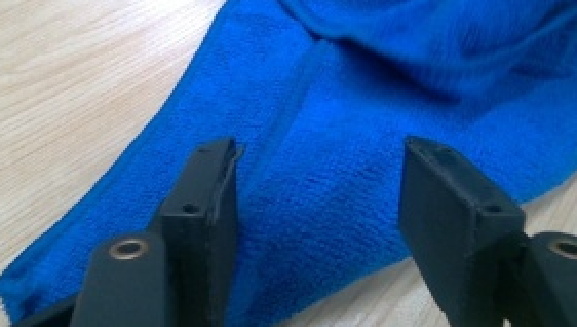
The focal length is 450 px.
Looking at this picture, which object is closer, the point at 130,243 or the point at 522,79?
the point at 130,243

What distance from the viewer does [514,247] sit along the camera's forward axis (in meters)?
0.07

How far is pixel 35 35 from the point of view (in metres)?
0.20

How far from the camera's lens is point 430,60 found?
16.1cm

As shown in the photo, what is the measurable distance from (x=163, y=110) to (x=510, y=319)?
0.14m

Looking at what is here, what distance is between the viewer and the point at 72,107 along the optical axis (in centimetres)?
17.6

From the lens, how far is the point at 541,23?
174 mm

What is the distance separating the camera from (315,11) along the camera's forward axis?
195 mm

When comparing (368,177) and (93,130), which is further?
(93,130)

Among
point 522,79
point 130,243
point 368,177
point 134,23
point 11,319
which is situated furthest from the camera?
point 134,23

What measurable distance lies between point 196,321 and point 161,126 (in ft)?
0.34

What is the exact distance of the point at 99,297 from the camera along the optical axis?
0.188 feet

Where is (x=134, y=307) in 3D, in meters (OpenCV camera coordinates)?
(-0.019, 0.018, 0.056)

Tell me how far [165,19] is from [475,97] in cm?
14.1

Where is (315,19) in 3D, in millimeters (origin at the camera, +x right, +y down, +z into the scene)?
(11, -63, 192)

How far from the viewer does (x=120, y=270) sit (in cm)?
6.2

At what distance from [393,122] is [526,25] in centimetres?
6.8

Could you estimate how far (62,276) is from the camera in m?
0.11

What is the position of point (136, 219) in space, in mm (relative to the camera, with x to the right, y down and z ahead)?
(-43, 16, 126)

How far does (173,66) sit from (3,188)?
3.15 inches

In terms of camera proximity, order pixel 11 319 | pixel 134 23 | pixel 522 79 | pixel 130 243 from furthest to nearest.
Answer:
pixel 134 23 > pixel 522 79 > pixel 11 319 > pixel 130 243

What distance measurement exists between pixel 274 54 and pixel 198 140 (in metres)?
0.05

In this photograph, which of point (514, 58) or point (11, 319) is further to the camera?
point (514, 58)
